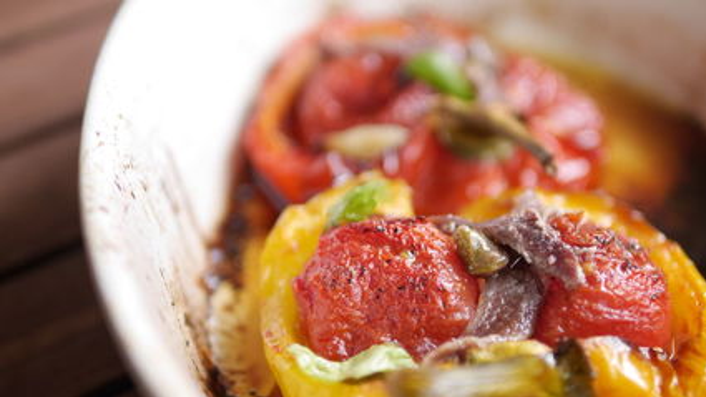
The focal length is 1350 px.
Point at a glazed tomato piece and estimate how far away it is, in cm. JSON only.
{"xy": [384, 289], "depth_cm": 23.2}
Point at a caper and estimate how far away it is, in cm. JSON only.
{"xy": [479, 251], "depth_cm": 23.4}
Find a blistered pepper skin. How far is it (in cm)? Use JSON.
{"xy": [622, 374], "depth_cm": 21.9}
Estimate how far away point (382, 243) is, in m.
0.236
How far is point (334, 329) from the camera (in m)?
0.234
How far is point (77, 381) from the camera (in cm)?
26.0
